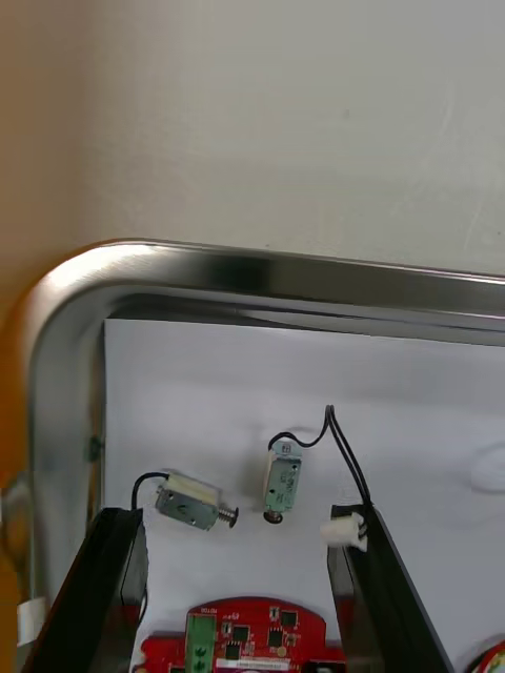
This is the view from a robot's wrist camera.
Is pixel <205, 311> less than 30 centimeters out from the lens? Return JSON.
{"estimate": true}

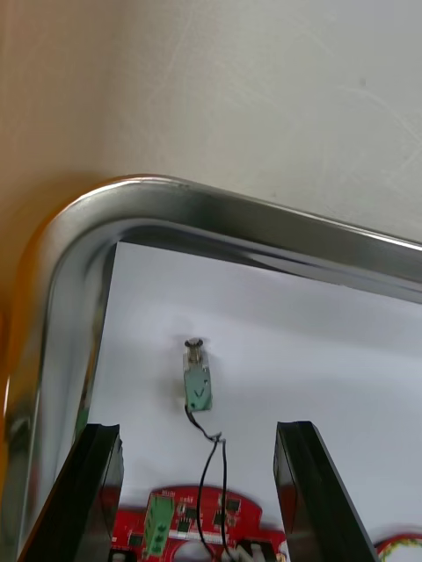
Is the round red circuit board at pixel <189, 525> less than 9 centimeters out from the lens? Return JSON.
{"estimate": false}

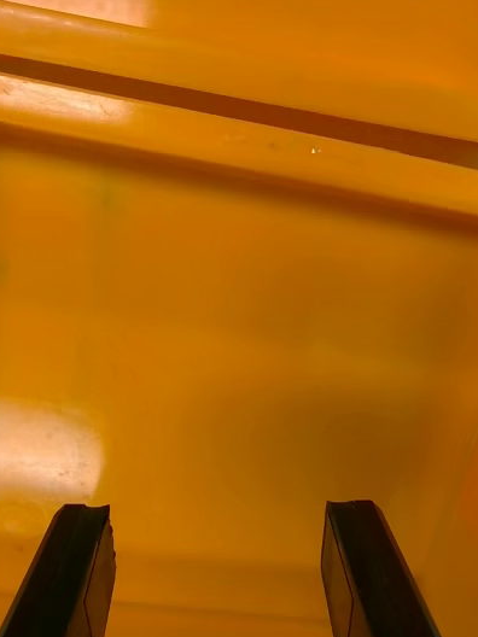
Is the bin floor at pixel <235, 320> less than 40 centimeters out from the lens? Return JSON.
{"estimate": true}

